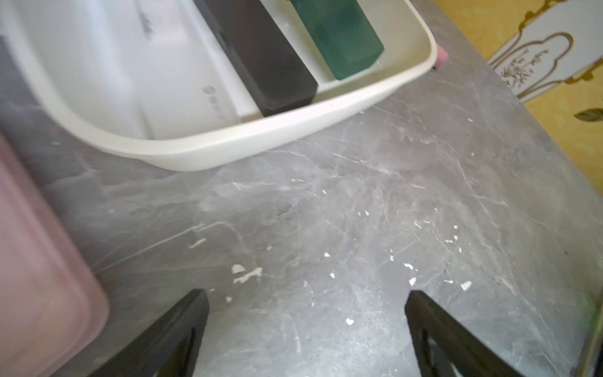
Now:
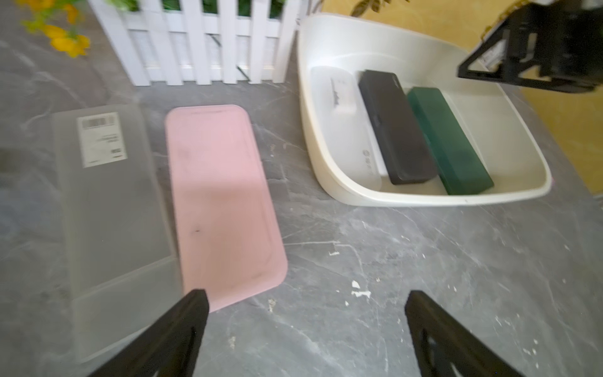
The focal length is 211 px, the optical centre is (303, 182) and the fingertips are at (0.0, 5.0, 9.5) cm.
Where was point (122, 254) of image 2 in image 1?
out of view
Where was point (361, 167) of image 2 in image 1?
[205, 112]
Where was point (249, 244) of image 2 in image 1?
out of view
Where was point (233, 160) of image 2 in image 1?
out of view
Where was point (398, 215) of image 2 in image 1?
[283, 156]
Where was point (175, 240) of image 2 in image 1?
out of view
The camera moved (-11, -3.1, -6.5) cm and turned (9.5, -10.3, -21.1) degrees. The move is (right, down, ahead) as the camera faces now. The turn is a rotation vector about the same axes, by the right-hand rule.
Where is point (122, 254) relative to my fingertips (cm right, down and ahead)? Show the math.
Match in image 1: out of view, so can't triangulate
Estimated depth ≈ 17.7 cm
Right of the camera ≈ -15.2 cm
Down from the camera ≈ 5.7 cm
Offset = (right, down, depth) − fingertips = (-15.2, 5.7, 17.7) − (0.0, 5.0, 9.5) = (-15.2, 0.7, 8.2) cm
Between the fingers? no
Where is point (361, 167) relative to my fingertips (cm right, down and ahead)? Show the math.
Match in image 1: (205, 112)
Lens distortion: small
Corrected for the turn = (205, 112) rotated by (-9.5, 10.3, 21.1) degrees = (273, 130)
Shift in x = 273 − 361 = -88 px
Pixels from centre = 273 − 303 = -30 px
Depth = (focal length × move right − pixels from centre × move ahead) ÷ shift = (211 × (-11) − (-30) × (-6.5)) ÷ (-88) = (-2321 − 195) ÷ (-88) = -2516 ÷ (-88) = 28.6 cm
Right of the camera = (x − centre x) × depth ÷ focal length = (361 − 303) × 28.6 ÷ 211 = 7.9 cm
Down from the camera = (y − centre y) × depth ÷ focal length = (167 − 182) × 28.6 ÷ 211 = -2.0 cm
Offset = (right, down, depth) − fingertips = (7.9, -2.0, 28.6) − (0.0, 5.0, 9.5) = (7.9, -7.0, 19.1) cm
Between the fingers? no
